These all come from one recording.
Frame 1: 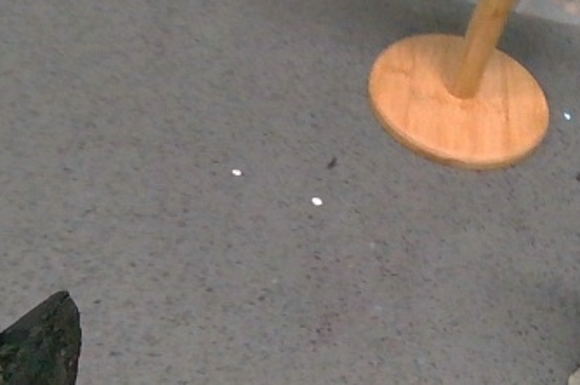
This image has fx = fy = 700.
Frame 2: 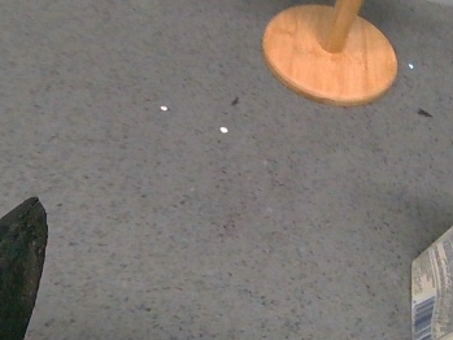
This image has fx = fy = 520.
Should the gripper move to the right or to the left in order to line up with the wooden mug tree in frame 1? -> right
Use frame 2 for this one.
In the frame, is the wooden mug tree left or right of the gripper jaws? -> right
